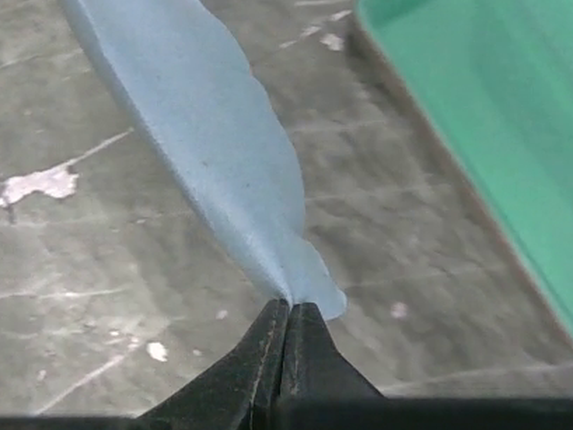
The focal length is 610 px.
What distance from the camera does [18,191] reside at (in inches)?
9.87

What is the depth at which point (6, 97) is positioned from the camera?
25.8 cm

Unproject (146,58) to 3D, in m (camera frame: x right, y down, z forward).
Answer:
(-0.037, -0.041, 0.164)

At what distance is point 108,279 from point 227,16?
0.12 metres

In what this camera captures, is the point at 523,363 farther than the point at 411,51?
No

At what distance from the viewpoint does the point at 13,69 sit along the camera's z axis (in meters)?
0.26

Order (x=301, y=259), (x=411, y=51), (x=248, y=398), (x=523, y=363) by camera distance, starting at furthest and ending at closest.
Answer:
(x=411, y=51) > (x=523, y=363) > (x=301, y=259) > (x=248, y=398)

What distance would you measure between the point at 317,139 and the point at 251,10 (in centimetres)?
6.2

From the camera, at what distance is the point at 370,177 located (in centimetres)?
24.1

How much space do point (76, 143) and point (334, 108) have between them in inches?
4.16

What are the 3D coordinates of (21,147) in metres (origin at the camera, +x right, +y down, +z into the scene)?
(-0.108, -0.027, 0.254)

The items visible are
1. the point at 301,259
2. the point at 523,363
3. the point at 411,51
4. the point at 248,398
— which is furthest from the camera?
the point at 411,51

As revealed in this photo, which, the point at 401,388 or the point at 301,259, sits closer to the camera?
the point at 301,259

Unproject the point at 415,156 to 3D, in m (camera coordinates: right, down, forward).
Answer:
(0.052, -0.023, 0.241)

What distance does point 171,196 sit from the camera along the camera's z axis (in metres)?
0.25

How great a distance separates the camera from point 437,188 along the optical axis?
23.8 centimetres

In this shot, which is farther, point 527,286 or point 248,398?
point 527,286

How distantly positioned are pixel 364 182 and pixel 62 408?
0.481ft

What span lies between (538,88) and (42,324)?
0.712ft

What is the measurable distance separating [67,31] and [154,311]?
123mm

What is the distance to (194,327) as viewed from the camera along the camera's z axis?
0.24 meters

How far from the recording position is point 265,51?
253mm

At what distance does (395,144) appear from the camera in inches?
9.54
